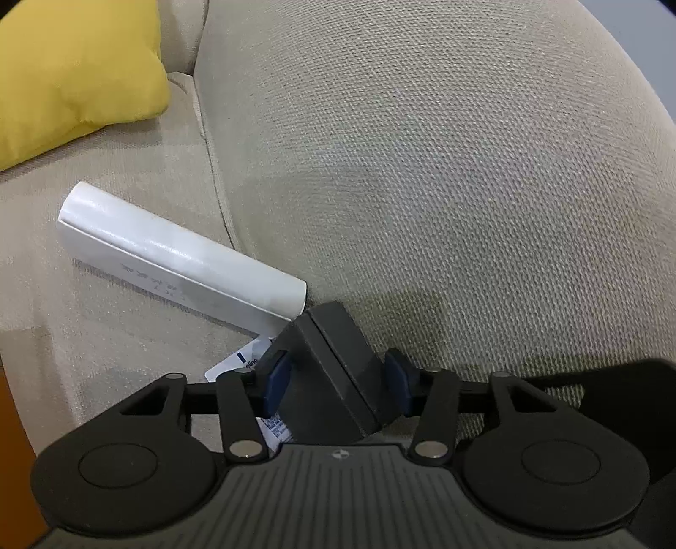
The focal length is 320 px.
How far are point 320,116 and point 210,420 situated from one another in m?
0.178

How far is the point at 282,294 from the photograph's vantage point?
0.156m

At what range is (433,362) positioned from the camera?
131mm

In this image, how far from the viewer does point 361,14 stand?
113mm

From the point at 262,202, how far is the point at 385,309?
101 mm

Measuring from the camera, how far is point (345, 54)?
123 mm

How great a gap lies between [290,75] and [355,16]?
0.050 metres

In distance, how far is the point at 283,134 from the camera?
159 millimetres

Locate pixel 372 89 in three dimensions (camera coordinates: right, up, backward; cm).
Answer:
(1.4, 8.6, -12.0)

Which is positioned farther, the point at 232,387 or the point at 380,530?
the point at 232,387

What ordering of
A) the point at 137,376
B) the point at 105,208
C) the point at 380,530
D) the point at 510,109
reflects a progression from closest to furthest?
the point at 380,530, the point at 510,109, the point at 105,208, the point at 137,376

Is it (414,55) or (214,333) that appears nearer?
(414,55)

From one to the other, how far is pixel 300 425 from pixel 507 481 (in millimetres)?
113

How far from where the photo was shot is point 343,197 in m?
0.145

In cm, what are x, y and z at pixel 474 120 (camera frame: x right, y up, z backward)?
(5.0, 6.1, -9.8)

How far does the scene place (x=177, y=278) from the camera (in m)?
0.131

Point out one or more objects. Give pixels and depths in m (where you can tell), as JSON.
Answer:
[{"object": "yellow pillow", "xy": [72, 72]}, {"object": "beige sofa cushion", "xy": [444, 169], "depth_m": 0.111}, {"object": "dark grey box", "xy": [334, 372], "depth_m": 0.127}, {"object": "long white box", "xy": [169, 249], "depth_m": 0.126}]

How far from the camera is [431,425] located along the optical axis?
6.9 centimetres
